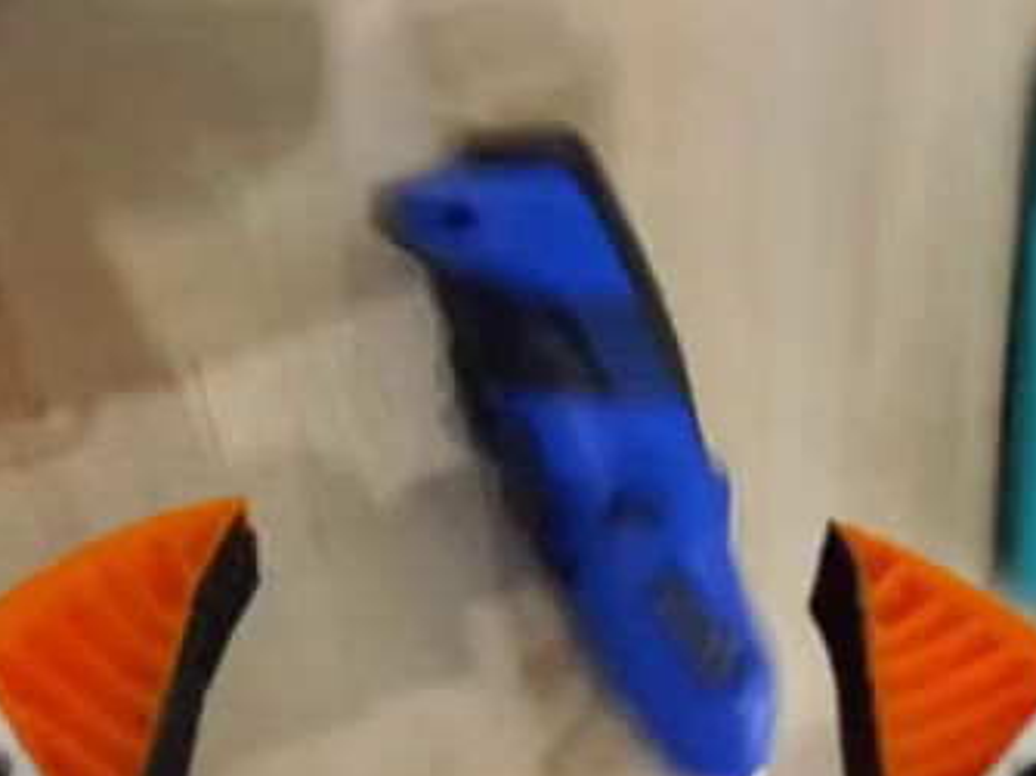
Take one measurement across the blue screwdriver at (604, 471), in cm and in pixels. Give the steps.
True size ≈ 5.1 cm
Edge pixels: (510, 512), (700, 430)
Size in pixels = √((700 - 510)² + (512 - 430)²) = 207 px
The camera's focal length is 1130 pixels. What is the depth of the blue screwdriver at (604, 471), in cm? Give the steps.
Distance from the camera = focal length · true size / size in pixels = 1130 · 5.1 / 207 = 27.8 cm
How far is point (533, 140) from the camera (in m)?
0.27
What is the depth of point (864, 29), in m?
0.31
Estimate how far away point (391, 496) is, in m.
0.28
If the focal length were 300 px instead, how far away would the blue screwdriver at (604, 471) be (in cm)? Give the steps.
Distance from the camera = focal length · true size / size in pixels = 300 · 5.1 / 207 = 7.4 cm
